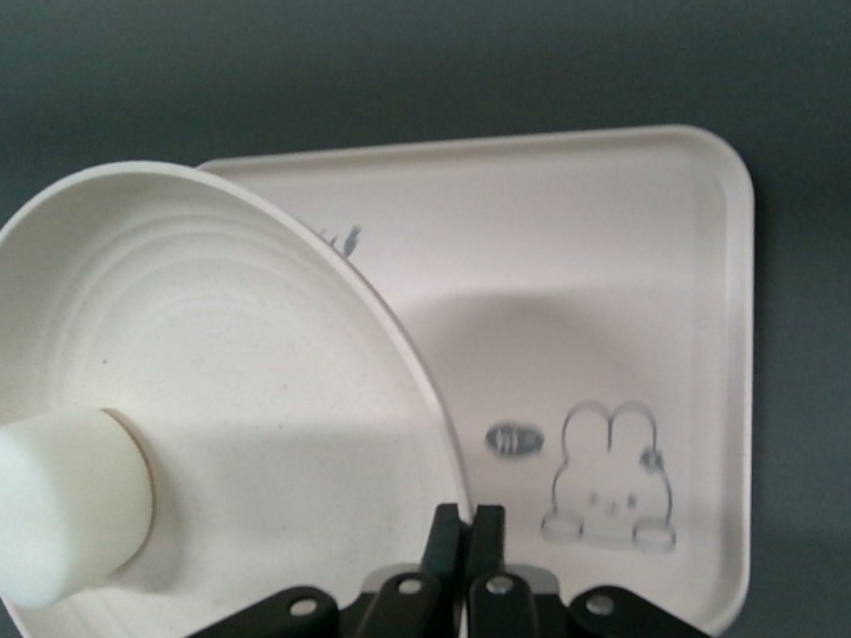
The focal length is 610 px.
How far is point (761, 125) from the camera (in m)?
0.268
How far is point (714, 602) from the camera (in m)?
0.262
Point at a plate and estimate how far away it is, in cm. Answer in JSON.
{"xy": [158, 296], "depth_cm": 21.4}
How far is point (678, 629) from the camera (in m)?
0.104
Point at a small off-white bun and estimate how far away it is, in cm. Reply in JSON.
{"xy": [71, 497], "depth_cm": 21.3}
